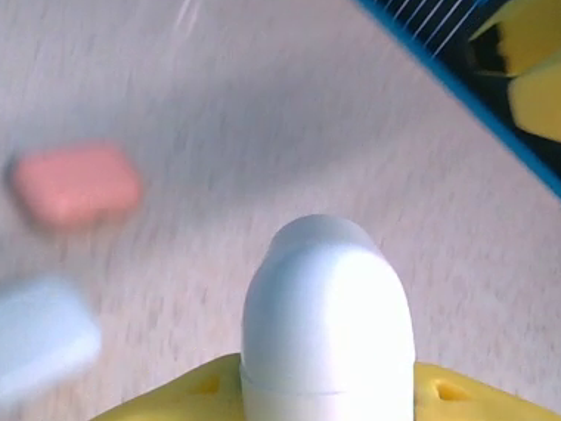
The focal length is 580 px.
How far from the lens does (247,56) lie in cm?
48.0

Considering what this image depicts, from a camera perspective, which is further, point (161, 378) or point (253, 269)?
point (253, 269)

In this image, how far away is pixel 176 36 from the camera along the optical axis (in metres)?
0.448

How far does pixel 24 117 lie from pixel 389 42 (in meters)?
0.448

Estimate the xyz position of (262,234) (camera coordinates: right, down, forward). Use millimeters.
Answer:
(-11, 14, 356)

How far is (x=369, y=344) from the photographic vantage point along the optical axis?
0.067m

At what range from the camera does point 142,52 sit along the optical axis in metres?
0.415

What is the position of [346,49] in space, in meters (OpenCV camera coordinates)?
(0.068, -0.166, 0.583)

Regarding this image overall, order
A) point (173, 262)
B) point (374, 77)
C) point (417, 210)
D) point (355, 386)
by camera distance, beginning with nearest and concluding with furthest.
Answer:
1. point (355, 386)
2. point (173, 262)
3. point (417, 210)
4. point (374, 77)

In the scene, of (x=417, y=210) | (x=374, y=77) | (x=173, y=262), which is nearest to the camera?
(x=173, y=262)

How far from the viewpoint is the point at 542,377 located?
395 millimetres

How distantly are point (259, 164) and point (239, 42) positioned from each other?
0.148m

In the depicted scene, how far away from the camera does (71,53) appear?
0.377 m

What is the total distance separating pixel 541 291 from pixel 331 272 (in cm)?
45.4

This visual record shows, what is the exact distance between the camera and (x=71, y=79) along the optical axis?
0.362 meters

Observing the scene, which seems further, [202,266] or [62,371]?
[202,266]

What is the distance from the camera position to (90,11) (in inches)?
16.40

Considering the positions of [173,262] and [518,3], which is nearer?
[518,3]

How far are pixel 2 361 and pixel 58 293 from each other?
0.117 feet

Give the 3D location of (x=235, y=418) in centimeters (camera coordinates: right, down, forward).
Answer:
(-0.6, 2.7, 7.7)

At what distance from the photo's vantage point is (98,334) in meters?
0.248

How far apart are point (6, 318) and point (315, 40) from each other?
1.363 feet

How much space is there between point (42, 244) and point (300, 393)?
9.60 inches
